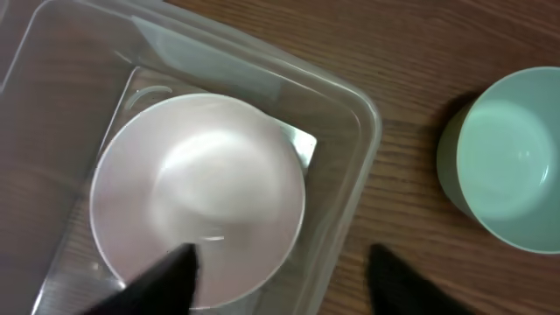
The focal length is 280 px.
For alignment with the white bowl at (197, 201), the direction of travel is left.
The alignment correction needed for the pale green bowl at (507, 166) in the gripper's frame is 7.2 inches to the right and 1.2 inches down.
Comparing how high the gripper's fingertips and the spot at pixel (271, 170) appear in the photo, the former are lower.
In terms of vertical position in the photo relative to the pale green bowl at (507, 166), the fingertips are further down.
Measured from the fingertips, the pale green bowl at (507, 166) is 9.0 inches away.
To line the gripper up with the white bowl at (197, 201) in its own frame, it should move 2.0 inches to the left and 1.0 inches down.
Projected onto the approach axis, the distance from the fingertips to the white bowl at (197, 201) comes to 2.9 inches.
